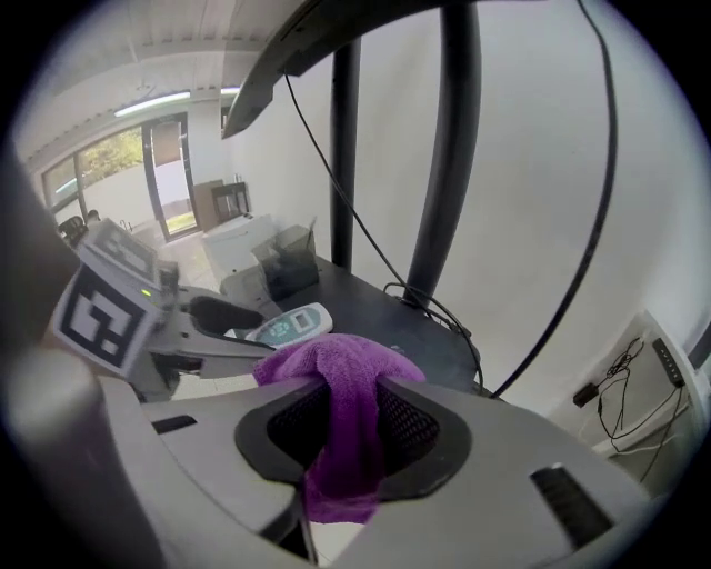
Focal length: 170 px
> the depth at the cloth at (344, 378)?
89 mm.
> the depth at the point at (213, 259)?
1241 mm.
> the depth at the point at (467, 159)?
139 mm.
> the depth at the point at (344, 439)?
82 mm.
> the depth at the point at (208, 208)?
2422 mm.
